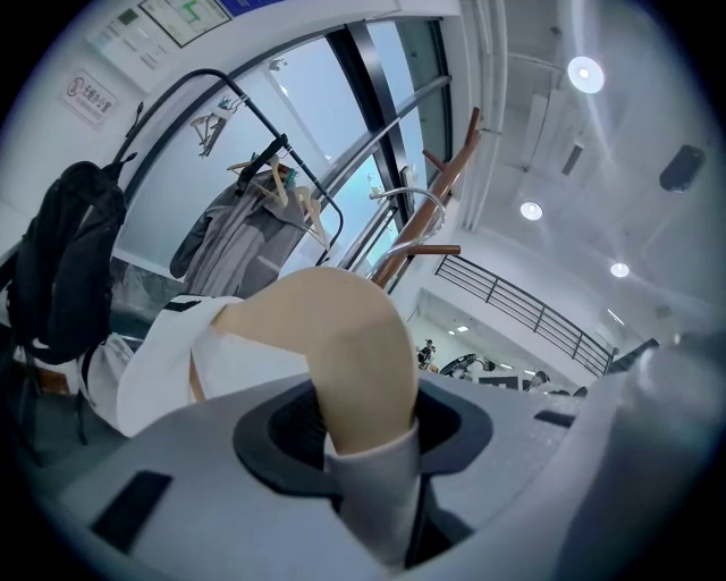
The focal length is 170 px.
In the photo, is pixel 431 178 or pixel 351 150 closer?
pixel 351 150

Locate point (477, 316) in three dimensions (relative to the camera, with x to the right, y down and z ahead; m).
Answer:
(2.935, 0.717, 3.848)

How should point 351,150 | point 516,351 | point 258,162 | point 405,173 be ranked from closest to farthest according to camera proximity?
point 258,162
point 351,150
point 405,173
point 516,351

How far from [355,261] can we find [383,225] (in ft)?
1.917

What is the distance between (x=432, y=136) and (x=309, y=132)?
2272 mm

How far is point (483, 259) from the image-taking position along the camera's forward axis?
423.2 centimetres

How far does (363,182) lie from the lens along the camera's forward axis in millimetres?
1476

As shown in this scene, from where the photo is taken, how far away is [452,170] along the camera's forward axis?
0.973 ft

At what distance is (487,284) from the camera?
4.012 m

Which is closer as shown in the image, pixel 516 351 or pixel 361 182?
pixel 361 182

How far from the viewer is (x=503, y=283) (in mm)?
3880

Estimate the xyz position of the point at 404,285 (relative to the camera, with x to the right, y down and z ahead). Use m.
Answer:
(0.910, -0.054, 3.568)

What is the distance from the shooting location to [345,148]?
1160mm

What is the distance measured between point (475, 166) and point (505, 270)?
287.4cm

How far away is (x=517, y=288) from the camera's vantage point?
12.054ft

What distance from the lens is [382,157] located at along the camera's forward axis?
144.9 cm

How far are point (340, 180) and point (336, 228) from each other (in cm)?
42.9
